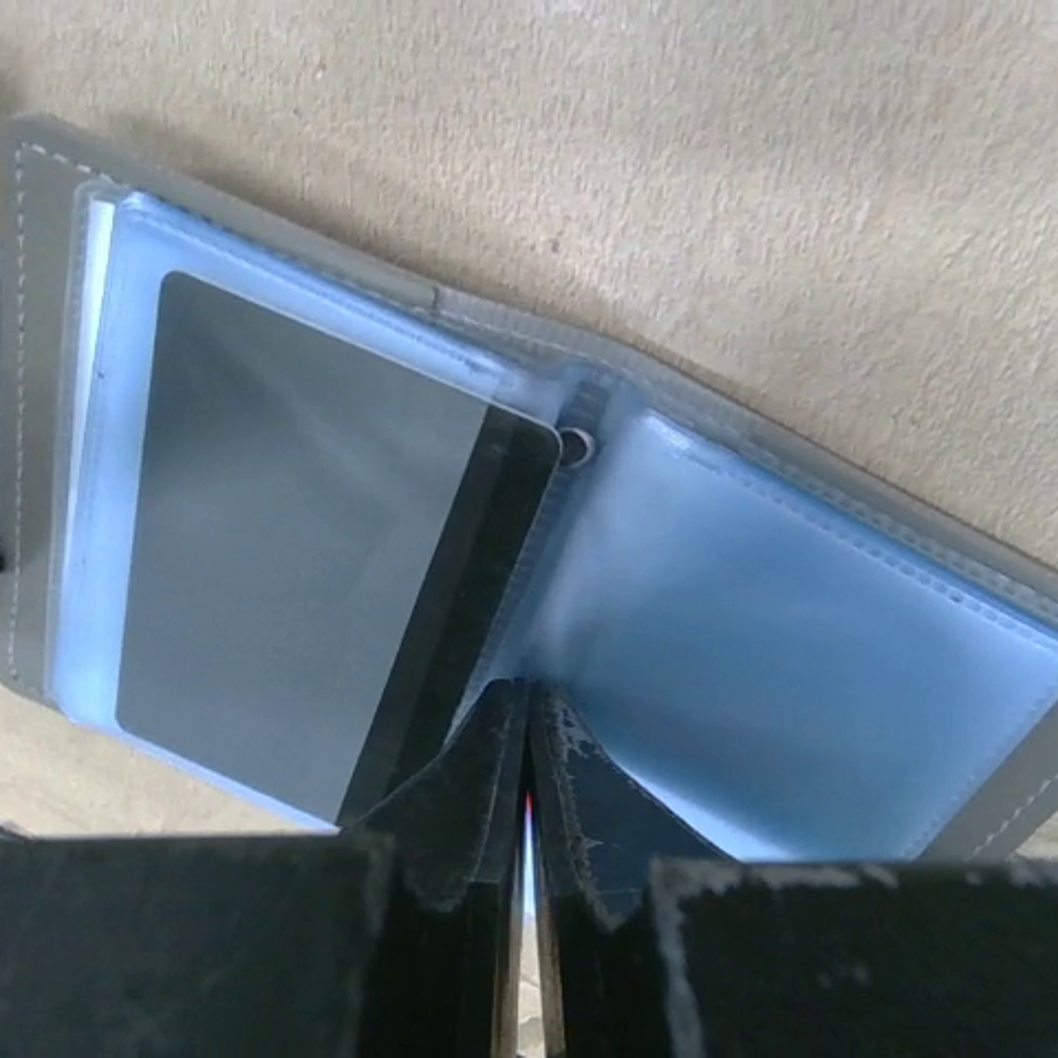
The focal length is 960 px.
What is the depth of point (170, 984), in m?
0.030
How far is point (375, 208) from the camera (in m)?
0.127
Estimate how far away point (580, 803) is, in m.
0.092
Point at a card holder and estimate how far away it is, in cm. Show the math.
Position in the image: (845, 677)
Opposite edges: (3, 401), (1049, 813)
Size in pixels = sqrt((1049 - 3)^2 + (813 - 401)^2) = 1124 px
Physical size ≈ 15.5 cm
Depth = focal length * physical size / size in pixels = 960 * 15.5 / 1124 = 13.2 cm
